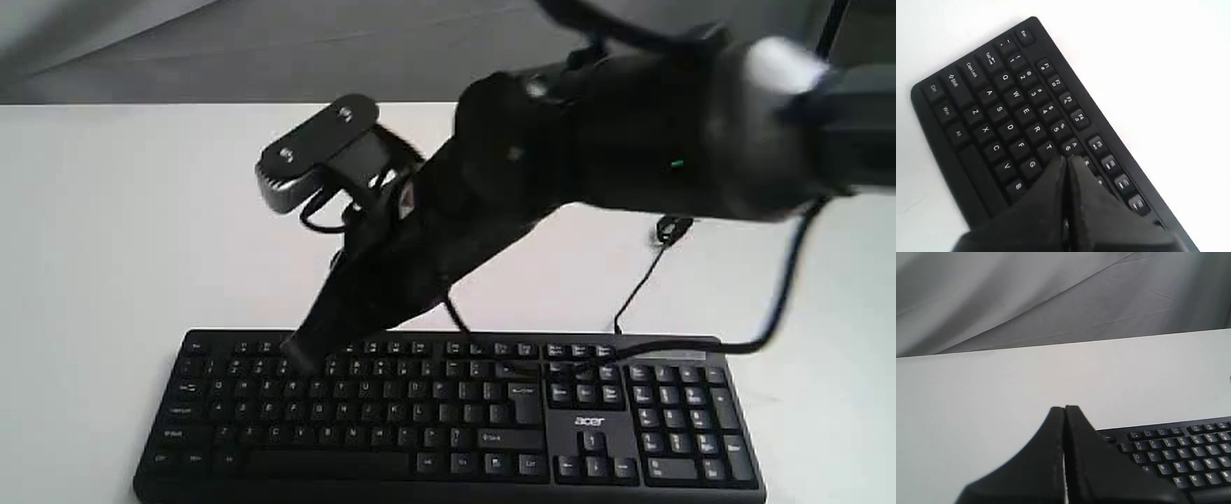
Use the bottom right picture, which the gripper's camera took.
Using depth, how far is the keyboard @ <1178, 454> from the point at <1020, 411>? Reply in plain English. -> Roughly 24.4 centimetres.
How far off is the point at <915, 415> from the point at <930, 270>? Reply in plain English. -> Close to 55.5 centimetres.
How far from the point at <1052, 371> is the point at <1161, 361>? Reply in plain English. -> It comes to 22.9 centimetres.
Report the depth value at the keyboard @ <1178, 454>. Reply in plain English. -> Close to 32.0 centimetres.
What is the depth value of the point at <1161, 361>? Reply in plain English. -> Its depth is about 54.4 centimetres.
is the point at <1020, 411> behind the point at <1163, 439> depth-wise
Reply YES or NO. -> YES
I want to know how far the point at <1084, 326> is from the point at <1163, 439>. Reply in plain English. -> Roughly 76.8 centimetres.
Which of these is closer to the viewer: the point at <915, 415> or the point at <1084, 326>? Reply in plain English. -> The point at <915, 415>.
